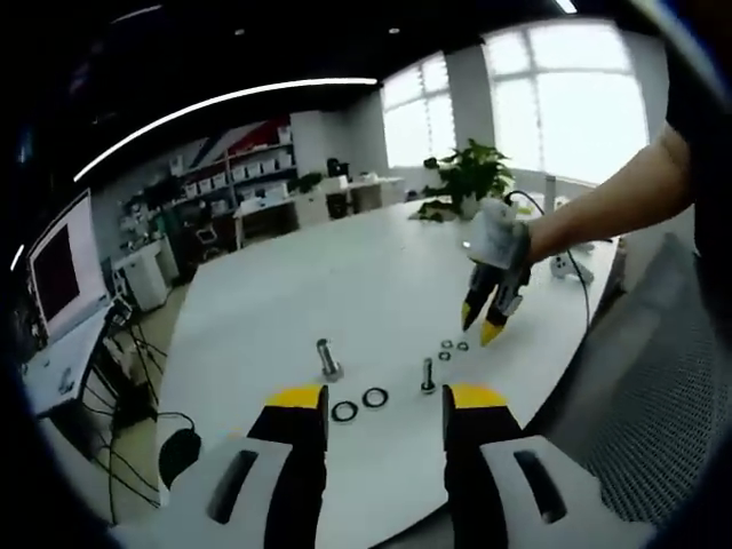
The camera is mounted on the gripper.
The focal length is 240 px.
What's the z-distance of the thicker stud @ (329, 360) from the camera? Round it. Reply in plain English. Measured from the camera, the thicker stud @ (329, 360) is 32 cm away.
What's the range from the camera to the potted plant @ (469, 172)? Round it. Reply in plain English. Along the camera's viewing axis, the potted plant @ (469, 172) is 88 cm out.
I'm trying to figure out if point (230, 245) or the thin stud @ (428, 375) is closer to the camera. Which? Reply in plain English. From the camera's viewpoint, the closer of point (230, 245) and the thin stud @ (428, 375) is the thin stud @ (428, 375).
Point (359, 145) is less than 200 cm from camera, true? no
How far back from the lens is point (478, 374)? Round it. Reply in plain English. Point (478, 374) lies at roughly 31 cm from the camera.
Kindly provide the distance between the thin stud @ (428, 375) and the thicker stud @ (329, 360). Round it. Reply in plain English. The estimated distance from the thicker stud @ (329, 360) to the thin stud @ (428, 375) is 14 cm.
